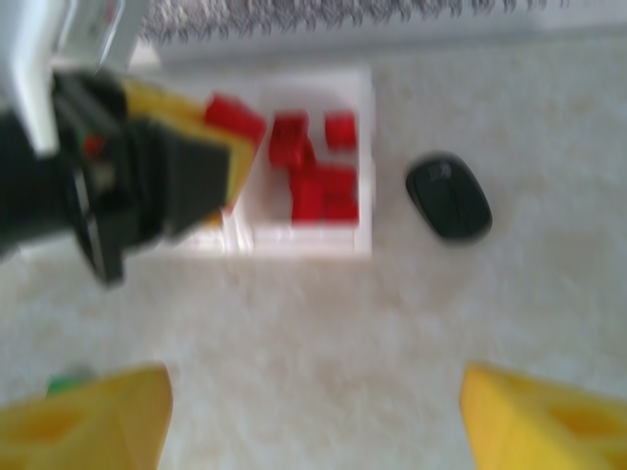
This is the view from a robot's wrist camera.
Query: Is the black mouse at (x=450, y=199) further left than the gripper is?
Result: no
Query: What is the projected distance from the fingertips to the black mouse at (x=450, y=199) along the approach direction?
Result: 0.261 m
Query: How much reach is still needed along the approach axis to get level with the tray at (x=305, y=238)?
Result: 0.238 m
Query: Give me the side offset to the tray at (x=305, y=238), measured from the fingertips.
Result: 0.007 m left
